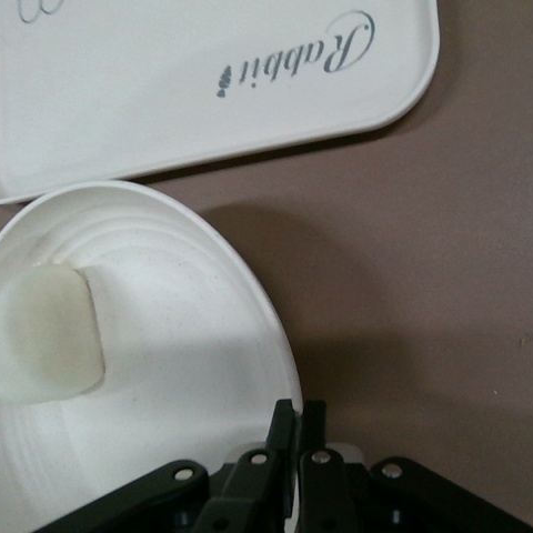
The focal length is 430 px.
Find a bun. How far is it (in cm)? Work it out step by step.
Position in the image: (36, 333)
Edge pixels: (20, 272), (44, 401)
Size in pixels = sqrt((44 - 20)**2 + (401 - 272)**2) = 131 px
Physical size ~ 5.9 cm
Distance from the camera = focal length * physical size / size in pixels = 430 * 5.9 / 131 = 19.4 cm
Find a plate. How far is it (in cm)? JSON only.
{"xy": [181, 376], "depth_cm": 20.0}
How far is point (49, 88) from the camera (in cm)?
26.8
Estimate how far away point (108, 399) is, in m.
0.215
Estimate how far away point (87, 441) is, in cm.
22.0
